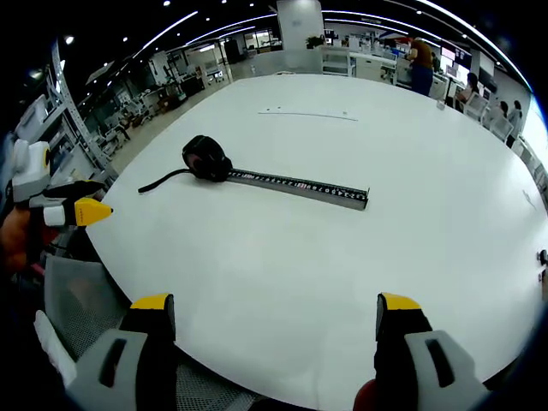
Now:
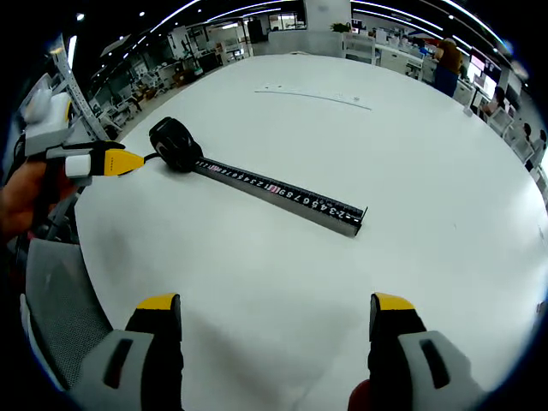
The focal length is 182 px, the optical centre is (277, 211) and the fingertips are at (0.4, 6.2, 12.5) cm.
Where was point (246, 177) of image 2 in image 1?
[277, 180]
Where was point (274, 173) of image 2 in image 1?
[296, 176]
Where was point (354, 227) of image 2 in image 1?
[363, 202]
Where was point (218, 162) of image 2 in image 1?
[250, 171]
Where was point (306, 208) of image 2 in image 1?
[326, 195]
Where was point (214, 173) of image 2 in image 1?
[248, 180]
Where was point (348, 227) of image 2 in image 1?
[358, 203]
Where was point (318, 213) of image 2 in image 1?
[335, 197]
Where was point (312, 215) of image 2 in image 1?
[329, 199]
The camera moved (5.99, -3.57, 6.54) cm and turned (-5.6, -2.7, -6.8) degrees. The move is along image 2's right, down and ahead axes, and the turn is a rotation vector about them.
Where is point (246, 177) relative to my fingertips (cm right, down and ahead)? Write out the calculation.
Match in image 1: (277, 180)
Lens distortion: small
Corrected for the turn = (277, 180) rotated by (5.6, 2.7, 6.8) degrees = (290, 162)
Disparity in x = 290 − 246 = 44 px
Pixels from centre = 290 − 277 = 13 px
Depth = (focal length × move right − pixels from centre × move ahead) ÷ disparity = (182 × 5.99 − 13 × 6.54) ÷ 44 = (1090.18 − 85.02) ÷ 44 = 1005.16 ÷ 44 = 22.8 cm
Right of the camera = (x − centre x) × depth ÷ focal length = (246 − 277) × 22.8 ÷ 182 = -3.9 cm
Down from the camera = (y − centre y) × depth ÷ focal length = (177 − 211) × 22.8 ÷ 182 = -4.3 cm
Offset = (right, down, depth) − fingertips = (-3.9, -4.3, 22.8) − (0.4, 6.2, 12.5) = (-4.3, -10.5, 10.3) cm
Is that point where the fingertips would close? no
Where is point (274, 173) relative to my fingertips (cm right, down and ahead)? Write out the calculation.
Match in image 1: (296, 176)
Lens distortion: small
Corrected for the turn = (296, 176) rotated by (5.6, 2.7, 6.8) degrees = (310, 160)
Disparity in x = 310 − 274 = 36 px
Pixels from centre = 310 − 277 = 33 px
Depth = (focal length × move right − pixels from centre × move ahead) ÷ disparity = (182 × 5.99 − 33 × 6.54) ÷ 36 = (1090.18 − 215.82) ÷ 36 = 874.36 ÷ 36 = 24.3 cm
Right of the camera = (x − centre x) × depth ÷ focal length = (274 − 277) × 24.3 ÷ 182 = -0.4 cm
Down from the camera = (y − centre y) × depth ÷ focal length = (173 − 211) × 24.3 ÷ 182 = -5.1 cm
Offset = (right, down, depth) − fingertips = (-0.4, -5.1, 24.3) − (0.4, 6.2, 12.5) = (-0.8, -11.3, 11.8) cm
Is that point where the fingertips would close? no
